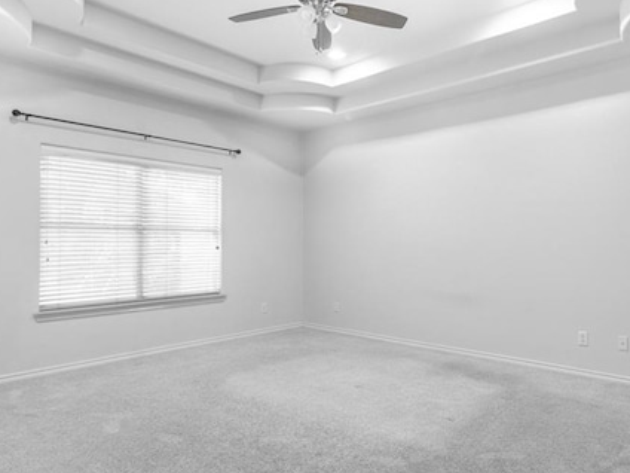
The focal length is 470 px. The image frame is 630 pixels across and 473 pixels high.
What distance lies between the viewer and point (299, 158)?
655 centimetres

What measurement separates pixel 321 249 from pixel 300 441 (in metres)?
3.73

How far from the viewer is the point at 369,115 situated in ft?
18.6

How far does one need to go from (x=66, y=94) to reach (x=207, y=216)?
1814 mm

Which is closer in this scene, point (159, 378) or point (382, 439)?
point (382, 439)

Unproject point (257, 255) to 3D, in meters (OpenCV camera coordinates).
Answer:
(-0.71, 0.24, 6.02)

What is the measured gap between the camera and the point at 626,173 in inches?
144

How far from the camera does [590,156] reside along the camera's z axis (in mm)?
3877

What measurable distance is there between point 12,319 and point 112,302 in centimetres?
82

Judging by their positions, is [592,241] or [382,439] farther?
[592,241]

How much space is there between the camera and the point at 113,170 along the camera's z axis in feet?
15.9

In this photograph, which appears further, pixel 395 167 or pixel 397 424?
pixel 395 167

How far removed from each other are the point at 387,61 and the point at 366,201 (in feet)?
5.65

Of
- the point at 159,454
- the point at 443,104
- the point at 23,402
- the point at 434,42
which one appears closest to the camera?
the point at 159,454

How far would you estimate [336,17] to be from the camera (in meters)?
3.60

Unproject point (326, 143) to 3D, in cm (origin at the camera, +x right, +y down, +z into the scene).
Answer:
(17, -124, 629)

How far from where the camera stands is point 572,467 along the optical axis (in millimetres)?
2216

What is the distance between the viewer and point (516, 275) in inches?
171

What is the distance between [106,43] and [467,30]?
10.2ft

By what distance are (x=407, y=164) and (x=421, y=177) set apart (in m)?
0.25

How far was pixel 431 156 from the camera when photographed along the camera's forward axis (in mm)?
5080

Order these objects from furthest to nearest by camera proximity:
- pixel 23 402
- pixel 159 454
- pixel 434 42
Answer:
pixel 434 42 > pixel 23 402 > pixel 159 454

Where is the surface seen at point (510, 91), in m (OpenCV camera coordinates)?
(1.91, -1.41, 4.44)
